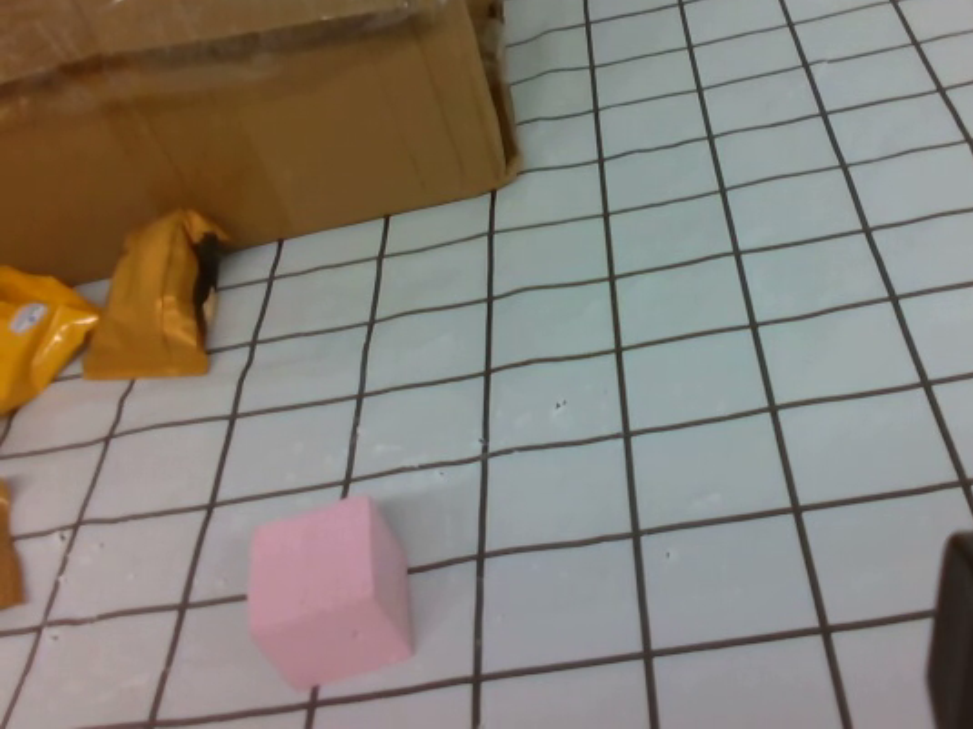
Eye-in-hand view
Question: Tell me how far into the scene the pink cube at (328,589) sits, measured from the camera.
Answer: Roughly 0.321 m.

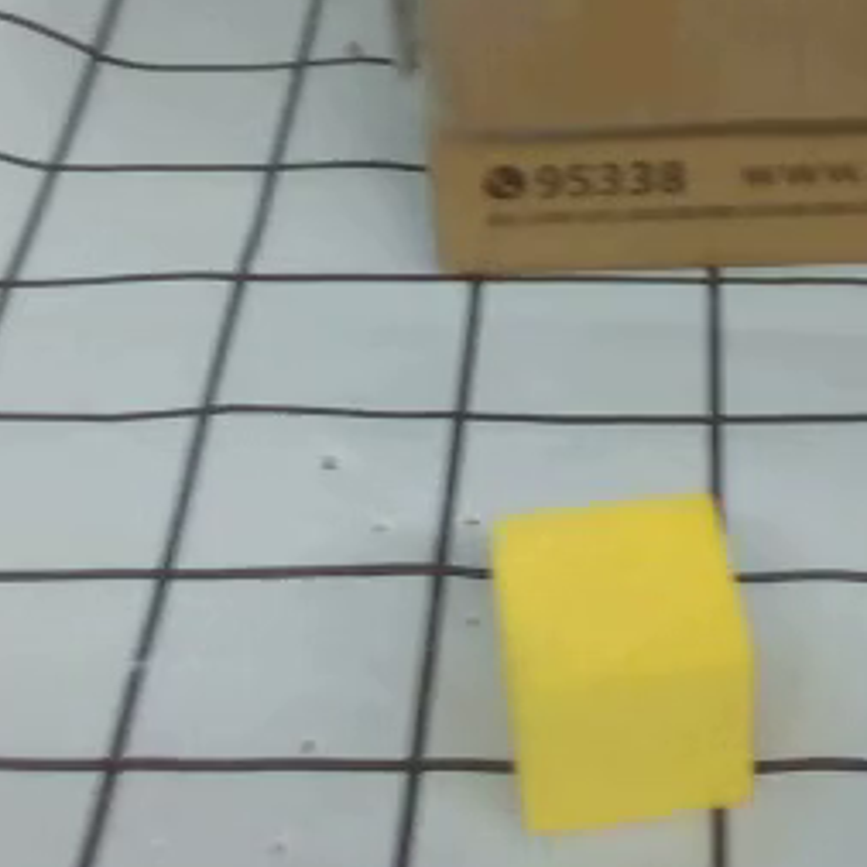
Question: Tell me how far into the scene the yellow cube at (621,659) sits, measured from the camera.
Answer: Roughly 0.310 m.

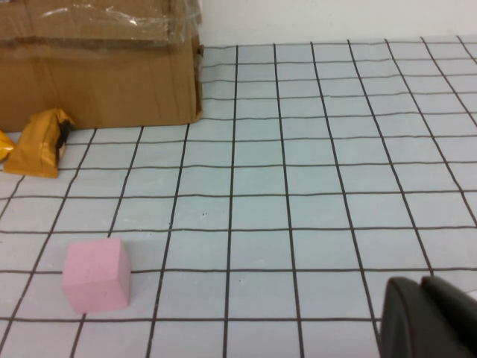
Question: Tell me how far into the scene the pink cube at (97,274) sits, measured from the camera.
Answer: Roughly 0.312 m.

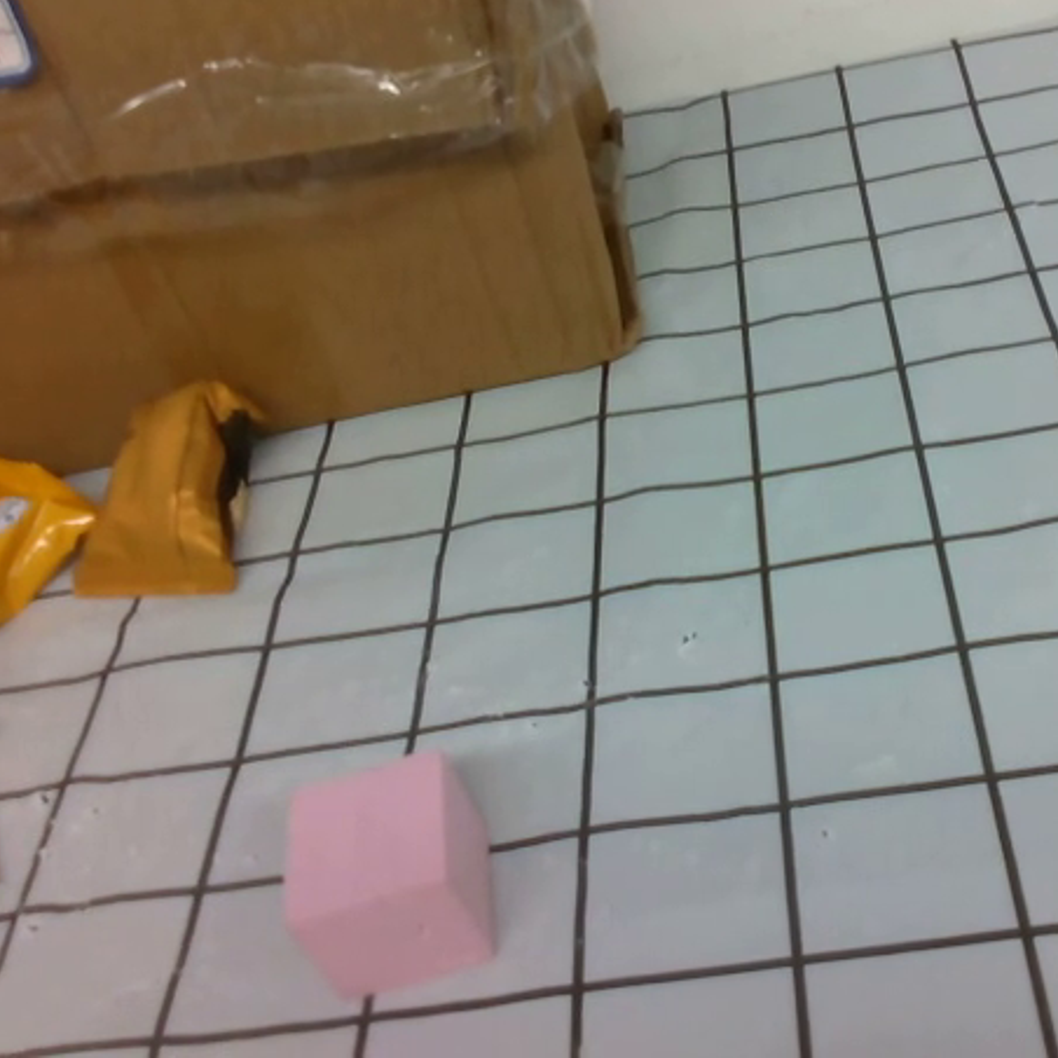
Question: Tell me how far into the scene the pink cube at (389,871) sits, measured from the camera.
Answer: Roughly 0.321 m.

